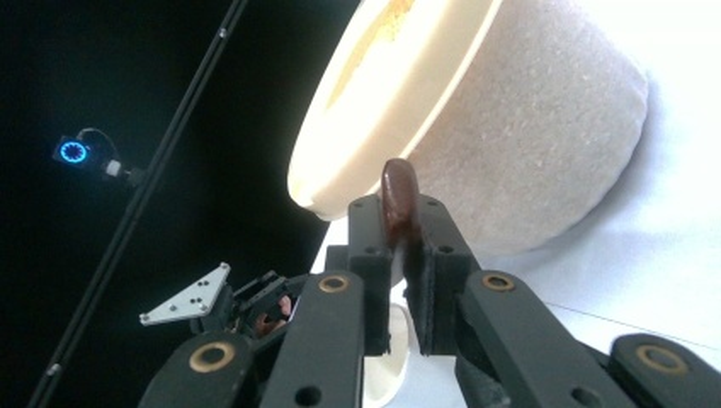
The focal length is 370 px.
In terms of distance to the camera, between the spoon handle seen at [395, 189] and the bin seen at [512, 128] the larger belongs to the bin.
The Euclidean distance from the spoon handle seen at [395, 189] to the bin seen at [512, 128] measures 9.8 centimetres.
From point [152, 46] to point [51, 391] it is 98.2 centimetres.
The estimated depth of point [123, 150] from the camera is 104.1 centimetres.
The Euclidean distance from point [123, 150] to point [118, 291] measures 39.7 centimetres.
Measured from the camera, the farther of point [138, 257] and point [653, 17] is point [138, 257].
